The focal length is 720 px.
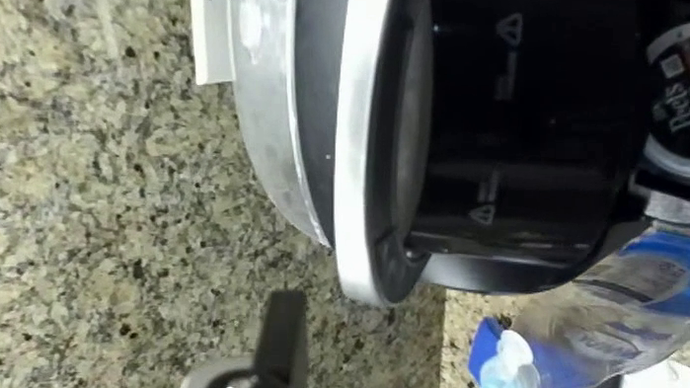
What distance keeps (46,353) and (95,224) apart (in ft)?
0.281

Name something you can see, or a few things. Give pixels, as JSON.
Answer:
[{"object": "clear blue-bottomed bottle", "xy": [614, 325]}]

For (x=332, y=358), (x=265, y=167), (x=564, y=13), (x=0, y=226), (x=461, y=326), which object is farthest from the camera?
(x=461, y=326)

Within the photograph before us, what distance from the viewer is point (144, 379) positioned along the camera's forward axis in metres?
0.501

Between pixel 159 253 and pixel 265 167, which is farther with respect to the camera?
pixel 159 253

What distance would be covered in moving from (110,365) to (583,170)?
1.193ft

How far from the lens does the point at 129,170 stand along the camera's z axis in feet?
1.496

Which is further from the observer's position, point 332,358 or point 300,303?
point 332,358

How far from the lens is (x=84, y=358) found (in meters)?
0.465

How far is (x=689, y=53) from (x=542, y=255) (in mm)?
81

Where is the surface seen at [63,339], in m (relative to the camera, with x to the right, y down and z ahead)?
(-0.175, 0.091, 0.452)

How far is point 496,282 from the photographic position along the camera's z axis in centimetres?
29.2

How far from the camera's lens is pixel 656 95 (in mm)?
248

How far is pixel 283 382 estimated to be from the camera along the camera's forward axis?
12.4 centimetres

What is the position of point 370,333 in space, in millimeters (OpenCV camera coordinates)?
(24, 129, 659)

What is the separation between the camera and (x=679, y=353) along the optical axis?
1.759ft

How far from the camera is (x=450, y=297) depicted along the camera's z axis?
72.4 centimetres
